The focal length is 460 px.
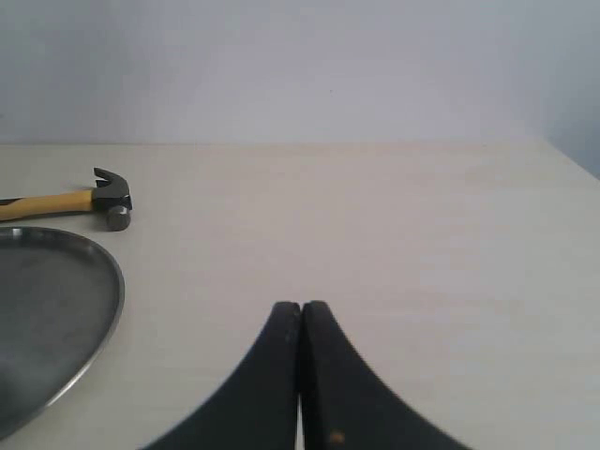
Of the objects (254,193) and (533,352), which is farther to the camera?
(254,193)

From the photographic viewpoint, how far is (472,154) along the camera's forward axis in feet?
2.248

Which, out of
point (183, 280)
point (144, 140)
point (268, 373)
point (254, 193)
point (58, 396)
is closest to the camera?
point (268, 373)

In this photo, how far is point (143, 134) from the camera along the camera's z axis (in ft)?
2.280

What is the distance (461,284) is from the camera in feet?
1.425

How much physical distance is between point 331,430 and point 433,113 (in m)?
0.682

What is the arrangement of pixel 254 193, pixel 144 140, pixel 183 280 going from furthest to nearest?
pixel 144 140, pixel 254 193, pixel 183 280

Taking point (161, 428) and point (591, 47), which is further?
point (591, 47)

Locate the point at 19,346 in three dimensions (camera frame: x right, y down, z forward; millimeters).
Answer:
(-214, 108, 357)

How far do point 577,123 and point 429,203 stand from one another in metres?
0.334

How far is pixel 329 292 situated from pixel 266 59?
0.361 metres

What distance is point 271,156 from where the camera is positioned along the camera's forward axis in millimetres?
671

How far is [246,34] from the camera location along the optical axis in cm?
61.8

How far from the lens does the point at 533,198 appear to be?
57.4 centimetres

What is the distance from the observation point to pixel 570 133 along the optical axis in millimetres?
723

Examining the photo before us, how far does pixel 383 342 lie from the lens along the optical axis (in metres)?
0.372

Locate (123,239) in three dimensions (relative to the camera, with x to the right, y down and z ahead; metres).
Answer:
(-0.185, 0.036, 0.490)

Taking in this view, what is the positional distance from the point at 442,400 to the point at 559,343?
0.121m

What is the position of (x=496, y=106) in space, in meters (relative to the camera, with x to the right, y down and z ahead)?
(0.294, -0.148, 0.692)

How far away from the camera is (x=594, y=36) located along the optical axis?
2.096 feet

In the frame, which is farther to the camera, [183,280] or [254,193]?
[254,193]

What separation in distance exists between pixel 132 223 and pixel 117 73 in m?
0.245

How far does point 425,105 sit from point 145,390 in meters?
0.540
